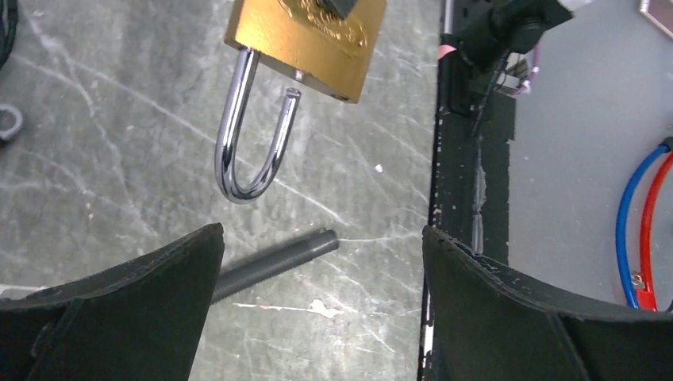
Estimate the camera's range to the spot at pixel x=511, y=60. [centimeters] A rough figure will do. It's roughly 49 cm from the lens.
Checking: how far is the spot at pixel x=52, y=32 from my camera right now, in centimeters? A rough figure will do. Depth: 34 cm.
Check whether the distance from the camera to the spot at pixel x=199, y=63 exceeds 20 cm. Yes
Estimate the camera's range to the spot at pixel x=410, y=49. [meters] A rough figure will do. About 0.46 m from the camera.
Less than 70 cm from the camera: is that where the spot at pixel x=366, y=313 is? Yes
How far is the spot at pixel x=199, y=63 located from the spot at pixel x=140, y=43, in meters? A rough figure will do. Looks like 0.06 m.
